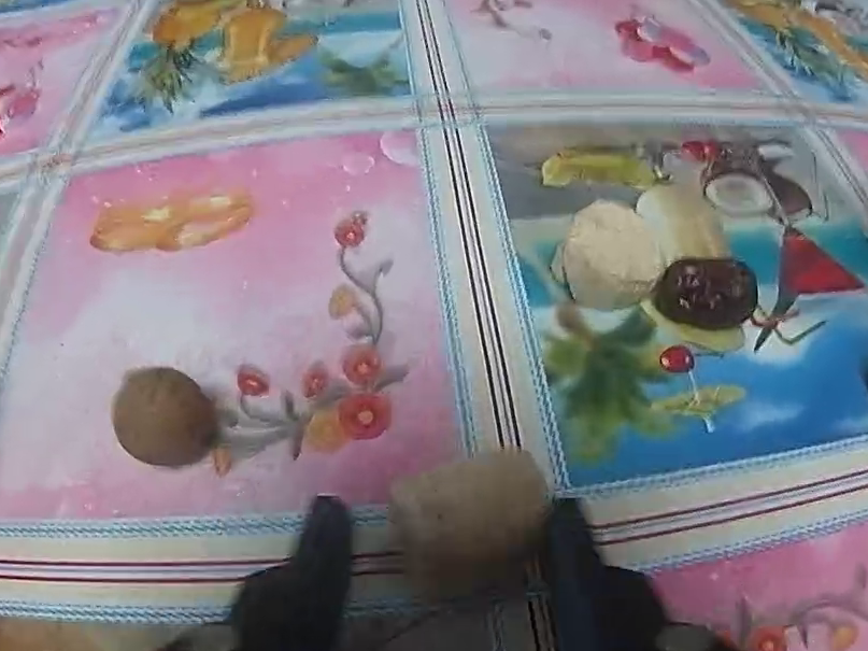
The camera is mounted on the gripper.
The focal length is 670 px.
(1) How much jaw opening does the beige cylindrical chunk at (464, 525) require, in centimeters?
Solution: 2.8 centimeters
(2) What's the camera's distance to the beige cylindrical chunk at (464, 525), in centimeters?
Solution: 11.2 centimeters
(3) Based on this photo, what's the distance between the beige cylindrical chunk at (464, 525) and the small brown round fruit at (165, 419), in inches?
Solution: 2.7 inches
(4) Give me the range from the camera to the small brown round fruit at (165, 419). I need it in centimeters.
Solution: 13.1 centimeters
